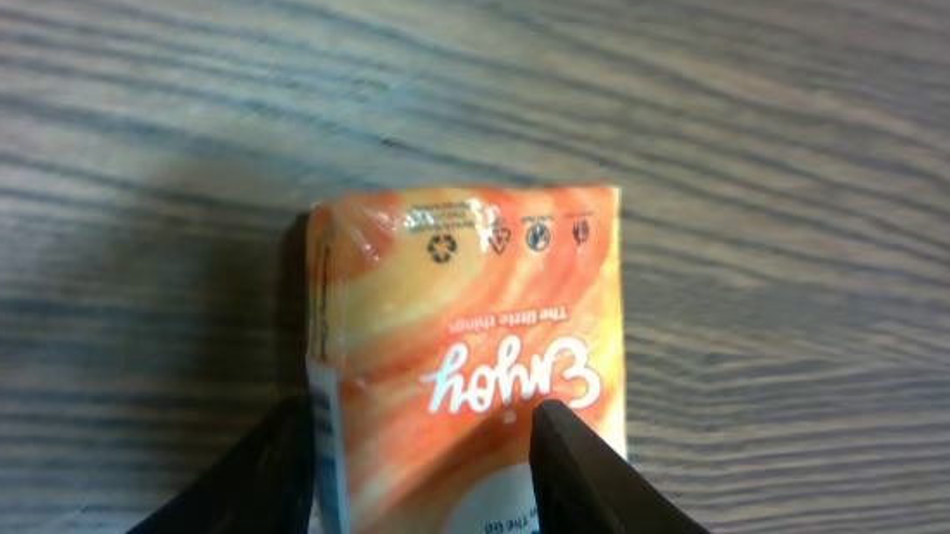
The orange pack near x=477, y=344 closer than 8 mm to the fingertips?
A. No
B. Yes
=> A
